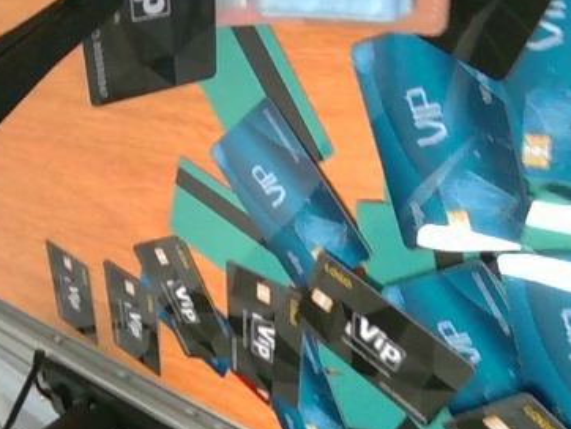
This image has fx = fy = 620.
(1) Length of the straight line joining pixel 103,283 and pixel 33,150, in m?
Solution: approximately 0.107 metres
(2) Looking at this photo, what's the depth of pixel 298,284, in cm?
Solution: approximately 31.5 centimetres
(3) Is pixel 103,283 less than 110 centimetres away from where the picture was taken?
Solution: yes
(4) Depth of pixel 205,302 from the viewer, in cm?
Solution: approximately 37.5 centimetres
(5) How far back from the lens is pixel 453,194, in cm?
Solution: approximately 24.1 centimetres
